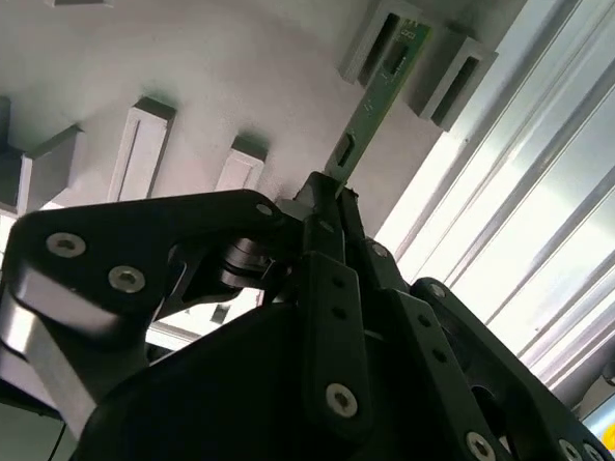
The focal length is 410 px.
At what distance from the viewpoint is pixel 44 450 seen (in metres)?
1.205

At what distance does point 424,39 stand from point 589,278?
202 millimetres

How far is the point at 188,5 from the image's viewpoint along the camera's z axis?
0.168 m

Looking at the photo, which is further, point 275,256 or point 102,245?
point 275,256

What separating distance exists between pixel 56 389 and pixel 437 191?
0.648 feet

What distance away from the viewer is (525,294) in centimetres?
26.0

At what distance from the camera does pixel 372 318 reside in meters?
0.104

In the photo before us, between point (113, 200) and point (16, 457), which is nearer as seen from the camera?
point (113, 200)

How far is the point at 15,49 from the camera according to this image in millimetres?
176

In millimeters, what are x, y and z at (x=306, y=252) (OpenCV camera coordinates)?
(0, 5, 103)

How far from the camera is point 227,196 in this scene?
0.110 meters

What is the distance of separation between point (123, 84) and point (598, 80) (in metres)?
0.222

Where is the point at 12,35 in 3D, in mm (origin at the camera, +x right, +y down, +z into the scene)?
(-129, -85, 173)

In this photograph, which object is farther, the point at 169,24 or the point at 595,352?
the point at 595,352

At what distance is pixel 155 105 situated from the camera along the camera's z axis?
0.186m

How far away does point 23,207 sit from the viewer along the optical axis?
174 millimetres

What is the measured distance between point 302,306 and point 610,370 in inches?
11.30
